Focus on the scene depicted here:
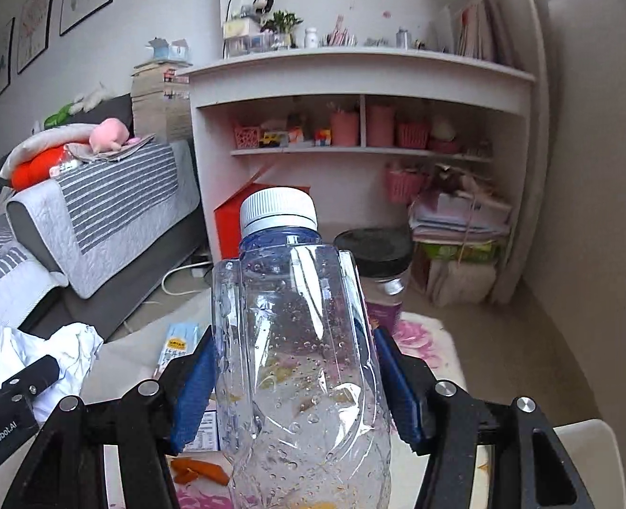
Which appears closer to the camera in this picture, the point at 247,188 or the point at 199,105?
the point at 199,105

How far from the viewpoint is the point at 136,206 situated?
78.9 centimetres

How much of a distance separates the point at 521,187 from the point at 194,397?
92.1cm

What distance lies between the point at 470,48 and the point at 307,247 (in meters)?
1.046

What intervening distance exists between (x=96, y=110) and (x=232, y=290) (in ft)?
4.542

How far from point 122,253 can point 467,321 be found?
3.551 feet

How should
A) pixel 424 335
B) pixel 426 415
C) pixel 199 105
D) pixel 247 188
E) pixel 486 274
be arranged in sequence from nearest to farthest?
1. pixel 426 415
2. pixel 424 335
3. pixel 199 105
4. pixel 486 274
5. pixel 247 188

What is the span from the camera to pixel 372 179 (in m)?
1.157

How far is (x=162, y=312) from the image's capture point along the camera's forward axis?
875mm

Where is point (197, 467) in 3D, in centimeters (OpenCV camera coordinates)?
(-11.9, 22.5, 22.8)

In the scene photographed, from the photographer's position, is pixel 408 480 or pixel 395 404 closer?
pixel 395 404

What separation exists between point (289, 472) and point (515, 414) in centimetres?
7.0

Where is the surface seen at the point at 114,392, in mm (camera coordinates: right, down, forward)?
(-283, 198, 311)

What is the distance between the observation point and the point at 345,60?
2.001ft

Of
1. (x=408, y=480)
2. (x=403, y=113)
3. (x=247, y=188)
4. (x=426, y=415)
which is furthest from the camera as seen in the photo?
(x=247, y=188)

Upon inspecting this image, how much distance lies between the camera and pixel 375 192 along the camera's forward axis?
1183mm

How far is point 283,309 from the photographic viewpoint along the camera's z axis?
9.7 cm

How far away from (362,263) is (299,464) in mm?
249

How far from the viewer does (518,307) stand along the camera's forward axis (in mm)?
815

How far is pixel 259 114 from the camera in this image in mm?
1050

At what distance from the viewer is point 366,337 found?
9.7 centimetres

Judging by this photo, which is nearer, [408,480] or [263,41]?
[408,480]

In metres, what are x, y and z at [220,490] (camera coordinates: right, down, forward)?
(-0.092, 0.243, 0.214)
